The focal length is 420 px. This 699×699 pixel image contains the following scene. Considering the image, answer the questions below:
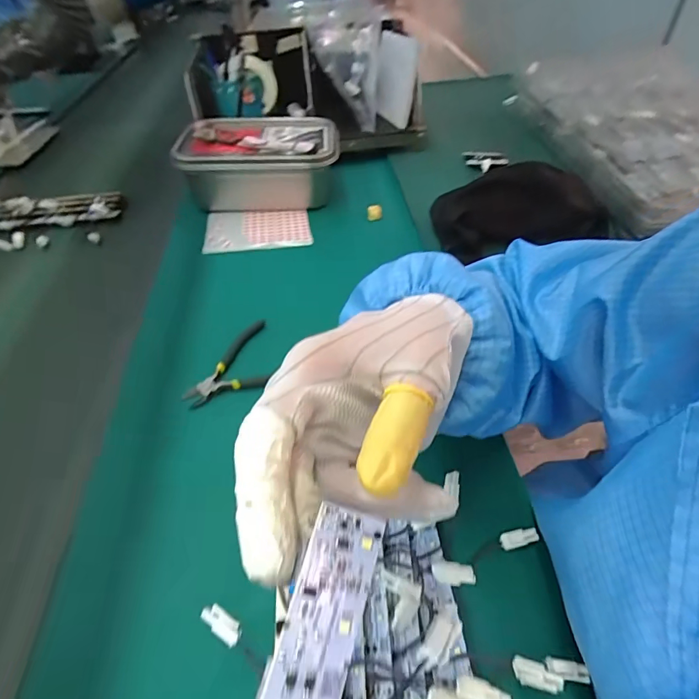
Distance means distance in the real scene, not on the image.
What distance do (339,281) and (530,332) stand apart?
417mm

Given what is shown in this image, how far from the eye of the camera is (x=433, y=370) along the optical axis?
0.16 m

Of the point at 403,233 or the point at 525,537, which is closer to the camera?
the point at 525,537

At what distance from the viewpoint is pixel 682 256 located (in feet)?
0.82

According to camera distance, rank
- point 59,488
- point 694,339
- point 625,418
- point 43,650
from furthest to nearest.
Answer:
point 59,488, point 43,650, point 625,418, point 694,339

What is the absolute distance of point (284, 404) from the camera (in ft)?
0.50

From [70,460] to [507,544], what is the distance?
47.9 cm

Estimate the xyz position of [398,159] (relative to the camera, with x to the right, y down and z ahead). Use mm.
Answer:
(87, -339, 755)

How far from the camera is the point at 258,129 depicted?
26.48 inches

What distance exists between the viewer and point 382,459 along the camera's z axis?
140mm

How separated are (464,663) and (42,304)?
617 millimetres

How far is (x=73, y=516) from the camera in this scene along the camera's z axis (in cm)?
48.2

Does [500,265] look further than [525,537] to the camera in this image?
Yes

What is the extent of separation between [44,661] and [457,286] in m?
0.52

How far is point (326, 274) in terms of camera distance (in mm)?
694

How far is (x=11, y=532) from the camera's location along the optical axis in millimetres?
458

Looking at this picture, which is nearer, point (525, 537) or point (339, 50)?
point (525, 537)

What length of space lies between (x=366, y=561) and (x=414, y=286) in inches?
6.42

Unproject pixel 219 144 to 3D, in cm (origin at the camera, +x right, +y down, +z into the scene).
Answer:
(-19.2, -30.3, 62.5)

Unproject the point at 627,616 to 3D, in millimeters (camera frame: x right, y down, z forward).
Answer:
(120, 116, 184)

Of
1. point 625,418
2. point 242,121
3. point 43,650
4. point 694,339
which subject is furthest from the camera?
point 242,121

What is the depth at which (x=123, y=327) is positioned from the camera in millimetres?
561
